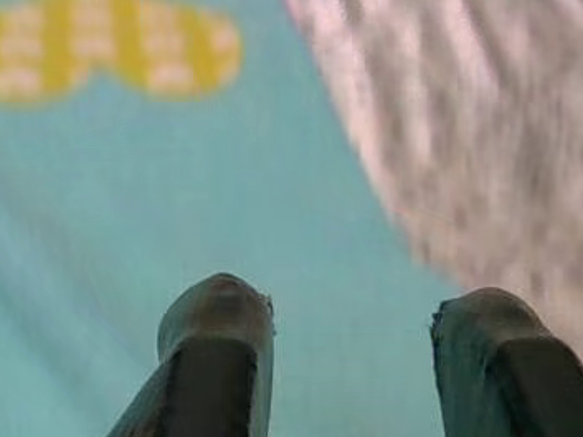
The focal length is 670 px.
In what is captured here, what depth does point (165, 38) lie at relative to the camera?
327mm

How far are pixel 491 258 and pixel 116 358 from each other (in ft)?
0.448

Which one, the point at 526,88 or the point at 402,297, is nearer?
the point at 402,297

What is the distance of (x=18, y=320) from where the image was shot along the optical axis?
0.187 metres

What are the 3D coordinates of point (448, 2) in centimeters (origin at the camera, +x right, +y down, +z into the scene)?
(9.0, -12.3, 39.7)

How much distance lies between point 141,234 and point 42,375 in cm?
6.1

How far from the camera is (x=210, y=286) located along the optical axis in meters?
0.098

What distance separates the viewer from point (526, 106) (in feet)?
1.053

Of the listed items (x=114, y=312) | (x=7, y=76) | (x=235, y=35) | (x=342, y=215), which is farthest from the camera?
(x=235, y=35)

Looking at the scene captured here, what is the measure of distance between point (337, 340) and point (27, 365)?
0.089 metres

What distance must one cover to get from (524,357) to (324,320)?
5.32 inches

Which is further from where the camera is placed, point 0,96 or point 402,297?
point 0,96

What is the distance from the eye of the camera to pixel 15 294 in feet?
0.635

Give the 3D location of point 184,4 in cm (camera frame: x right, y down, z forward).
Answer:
(-5.5, -10.9, 35.6)

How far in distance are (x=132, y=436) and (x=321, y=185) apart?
0.197 metres

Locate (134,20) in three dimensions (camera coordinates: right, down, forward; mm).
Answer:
(-76, -95, 337)

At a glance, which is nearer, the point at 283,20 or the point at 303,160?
the point at 303,160

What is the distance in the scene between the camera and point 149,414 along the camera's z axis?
6.6 cm

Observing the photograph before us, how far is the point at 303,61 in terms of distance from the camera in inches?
12.81

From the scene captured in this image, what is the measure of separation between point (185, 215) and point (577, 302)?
139 millimetres

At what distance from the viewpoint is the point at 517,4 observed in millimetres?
404

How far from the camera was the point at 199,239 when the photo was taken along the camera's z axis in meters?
0.225

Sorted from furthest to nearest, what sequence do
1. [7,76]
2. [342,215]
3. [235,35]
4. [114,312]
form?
[235,35]
[7,76]
[342,215]
[114,312]
